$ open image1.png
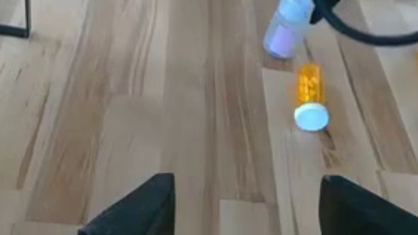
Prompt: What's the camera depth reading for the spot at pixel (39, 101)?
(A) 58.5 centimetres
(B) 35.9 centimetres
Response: (B)

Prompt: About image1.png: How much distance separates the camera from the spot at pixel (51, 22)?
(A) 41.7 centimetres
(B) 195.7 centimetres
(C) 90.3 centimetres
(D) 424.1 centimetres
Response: (A)

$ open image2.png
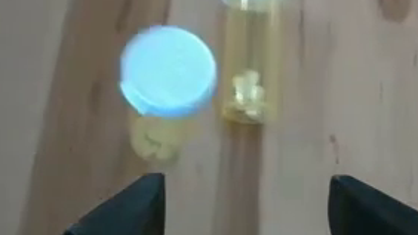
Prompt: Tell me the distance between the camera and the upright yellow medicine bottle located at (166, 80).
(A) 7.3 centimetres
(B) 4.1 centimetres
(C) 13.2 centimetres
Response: (C)

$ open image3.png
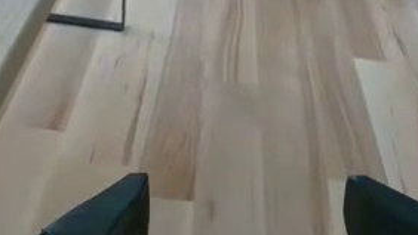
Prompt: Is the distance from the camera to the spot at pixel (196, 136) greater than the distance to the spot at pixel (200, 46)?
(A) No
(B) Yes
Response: (A)

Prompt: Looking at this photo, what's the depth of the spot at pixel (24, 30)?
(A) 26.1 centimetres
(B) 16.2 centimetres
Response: (B)

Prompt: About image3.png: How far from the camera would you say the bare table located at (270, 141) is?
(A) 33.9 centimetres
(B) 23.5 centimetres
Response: (A)

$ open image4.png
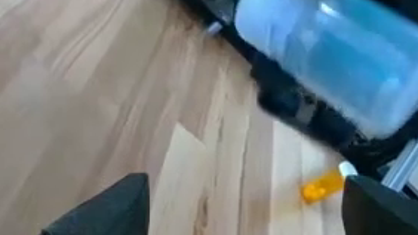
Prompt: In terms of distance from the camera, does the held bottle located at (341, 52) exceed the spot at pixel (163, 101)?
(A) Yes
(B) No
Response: (B)

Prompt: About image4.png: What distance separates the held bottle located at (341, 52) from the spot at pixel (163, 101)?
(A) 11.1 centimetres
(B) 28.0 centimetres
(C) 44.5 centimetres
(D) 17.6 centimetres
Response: (B)

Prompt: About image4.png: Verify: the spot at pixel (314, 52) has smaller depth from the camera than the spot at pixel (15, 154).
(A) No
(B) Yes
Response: (B)

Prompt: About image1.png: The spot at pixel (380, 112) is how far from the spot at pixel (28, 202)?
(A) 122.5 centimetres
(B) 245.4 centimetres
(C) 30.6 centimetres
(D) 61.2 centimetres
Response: (C)

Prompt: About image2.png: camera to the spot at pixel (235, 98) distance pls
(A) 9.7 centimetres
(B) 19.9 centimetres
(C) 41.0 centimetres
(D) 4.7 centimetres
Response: (B)

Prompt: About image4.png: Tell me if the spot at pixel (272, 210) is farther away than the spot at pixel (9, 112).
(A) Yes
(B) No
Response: (A)

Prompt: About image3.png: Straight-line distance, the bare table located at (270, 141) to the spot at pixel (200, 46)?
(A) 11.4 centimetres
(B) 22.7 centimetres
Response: (A)

